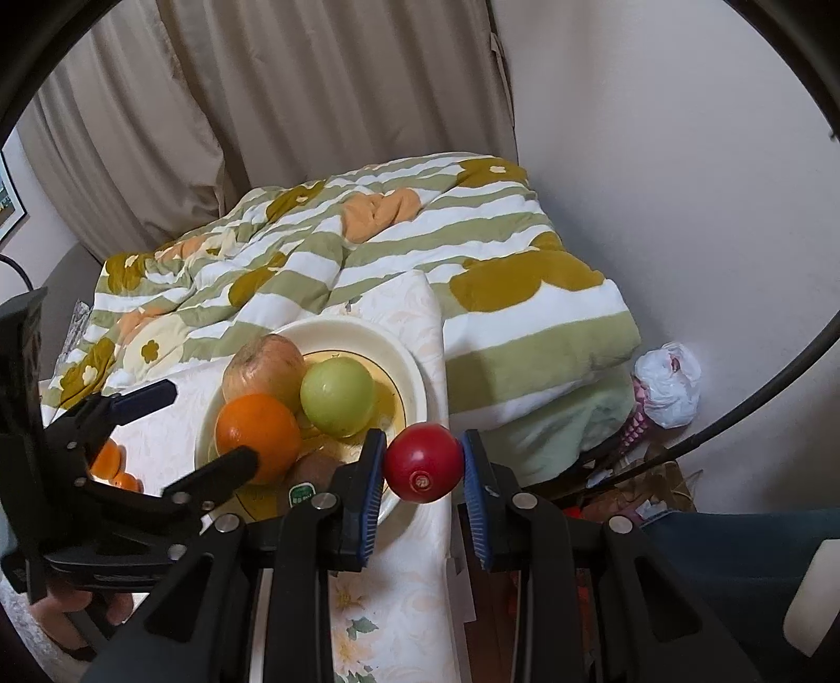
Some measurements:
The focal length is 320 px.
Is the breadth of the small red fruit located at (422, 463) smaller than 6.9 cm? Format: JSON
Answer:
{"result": true}
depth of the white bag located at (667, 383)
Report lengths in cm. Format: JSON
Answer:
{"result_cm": 45.9}
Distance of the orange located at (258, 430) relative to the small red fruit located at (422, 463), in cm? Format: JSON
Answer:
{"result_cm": 11.5}
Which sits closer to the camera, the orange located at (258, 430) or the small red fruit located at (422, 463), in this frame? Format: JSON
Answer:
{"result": "small red fruit"}
